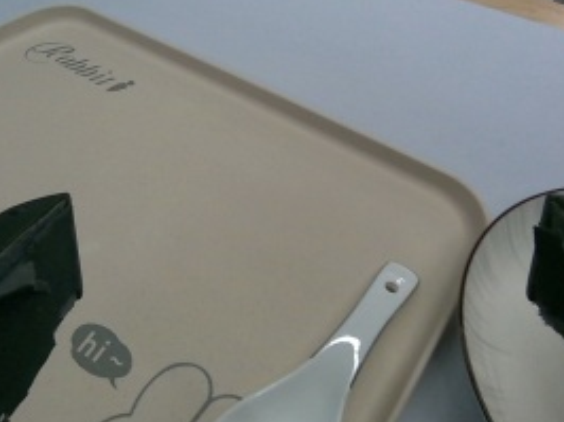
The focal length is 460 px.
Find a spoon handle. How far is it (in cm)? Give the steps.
Location: (393, 287)
Edges: (356, 306), (384, 325)
Size in pixels = √((384 − 356)² + (325 − 306)²) = 34 px
Real size ≈ 1.5 cm
Distance from the camera = focal length × real size ÷ size in pixels = 460 × 1.5 ÷ 34 = 20.3 cm
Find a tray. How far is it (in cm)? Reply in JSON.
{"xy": [249, 208], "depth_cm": 25.3}
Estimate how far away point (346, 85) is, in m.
0.334
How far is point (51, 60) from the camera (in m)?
0.347
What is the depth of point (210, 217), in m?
0.248
